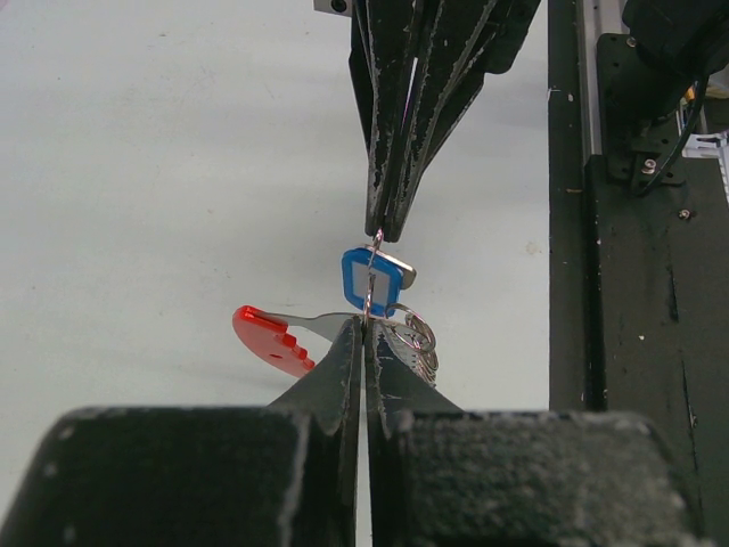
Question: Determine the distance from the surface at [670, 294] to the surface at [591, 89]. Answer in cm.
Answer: roughly 23.8 centimeters

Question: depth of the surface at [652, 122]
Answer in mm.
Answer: Around 434 millimeters.

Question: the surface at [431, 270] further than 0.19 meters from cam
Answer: Yes.

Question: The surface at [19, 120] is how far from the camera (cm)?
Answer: The surface at [19, 120] sits about 50.3 centimeters away.

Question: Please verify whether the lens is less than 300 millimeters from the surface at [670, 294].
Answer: No.

